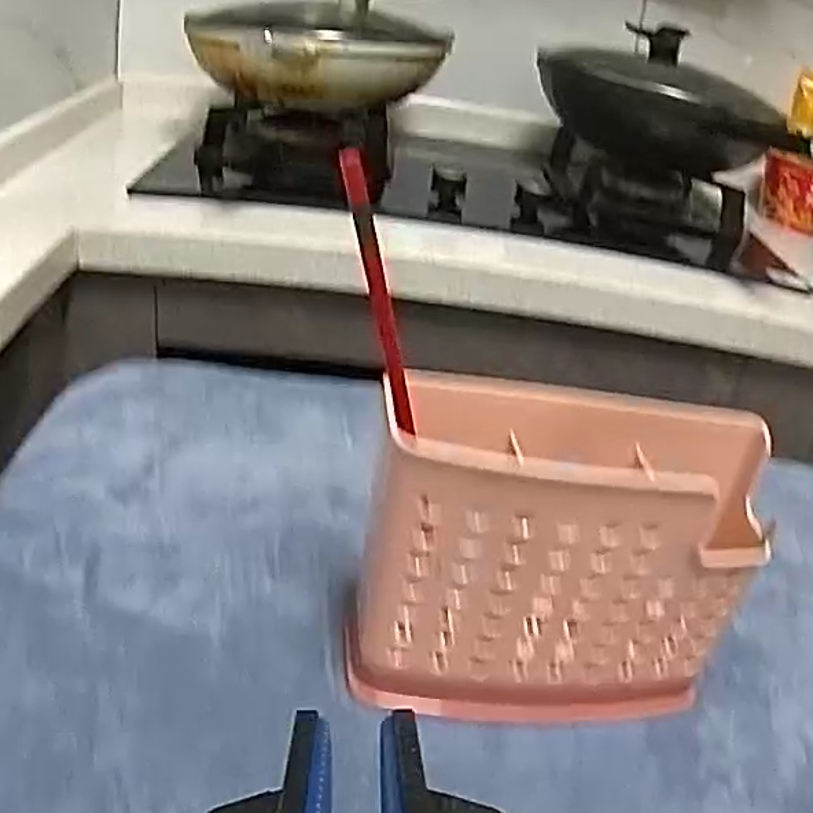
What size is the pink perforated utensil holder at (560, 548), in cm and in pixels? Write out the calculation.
True size: about 16.1 cm
Edges: (541, 720), (584, 393)
Apparent size = sqrt((584 - 541)^2 + (720 - 393)^2) = 330 px
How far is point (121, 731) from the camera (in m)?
0.368
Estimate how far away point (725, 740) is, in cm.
40.4
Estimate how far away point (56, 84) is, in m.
0.943
